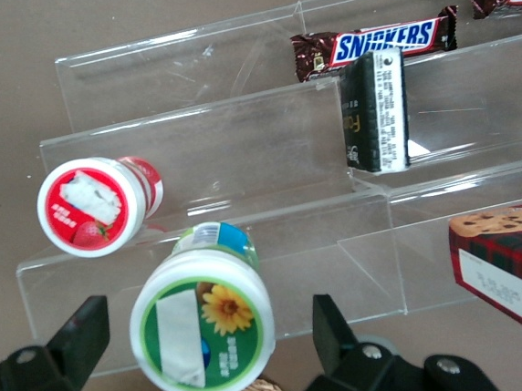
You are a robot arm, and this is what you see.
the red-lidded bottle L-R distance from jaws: Left by 6.5cm.
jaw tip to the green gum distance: 2.7cm.
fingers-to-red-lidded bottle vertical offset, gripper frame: Up by 3.4cm.
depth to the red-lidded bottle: 18.8cm.
